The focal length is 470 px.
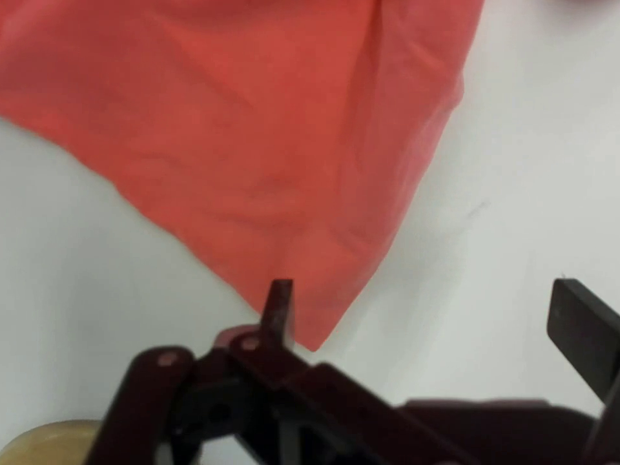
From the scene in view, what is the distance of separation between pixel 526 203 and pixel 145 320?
22.1 centimetres

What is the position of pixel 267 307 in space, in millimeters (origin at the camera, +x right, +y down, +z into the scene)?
(-12, 21, 136)

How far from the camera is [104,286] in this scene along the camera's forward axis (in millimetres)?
272

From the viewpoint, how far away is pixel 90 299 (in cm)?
27.5

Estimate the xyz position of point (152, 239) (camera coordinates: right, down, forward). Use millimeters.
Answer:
(-85, 4, 259)

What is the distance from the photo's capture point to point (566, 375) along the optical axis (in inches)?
11.62

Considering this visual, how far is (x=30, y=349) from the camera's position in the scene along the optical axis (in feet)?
0.942

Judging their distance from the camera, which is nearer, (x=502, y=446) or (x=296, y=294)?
(x=502, y=446)

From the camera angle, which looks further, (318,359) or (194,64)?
(318,359)

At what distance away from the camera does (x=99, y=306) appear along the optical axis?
0.907 feet

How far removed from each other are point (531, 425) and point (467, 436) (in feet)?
0.044

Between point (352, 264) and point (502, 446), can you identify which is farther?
point (352, 264)

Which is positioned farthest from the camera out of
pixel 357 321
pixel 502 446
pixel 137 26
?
pixel 357 321

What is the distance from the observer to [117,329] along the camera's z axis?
0.928 ft

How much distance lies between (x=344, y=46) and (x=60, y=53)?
122mm

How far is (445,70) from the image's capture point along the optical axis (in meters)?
0.200

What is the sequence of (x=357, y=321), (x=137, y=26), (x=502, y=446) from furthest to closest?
(x=357, y=321) > (x=137, y=26) > (x=502, y=446)

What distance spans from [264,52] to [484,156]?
0.117 metres

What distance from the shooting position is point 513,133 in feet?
0.744

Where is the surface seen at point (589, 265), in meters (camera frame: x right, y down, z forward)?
(0.155, 0.018, 0.257)

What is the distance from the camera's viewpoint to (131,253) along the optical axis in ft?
0.862

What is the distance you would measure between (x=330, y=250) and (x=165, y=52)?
0.392 feet

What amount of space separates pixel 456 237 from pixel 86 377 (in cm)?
23.5
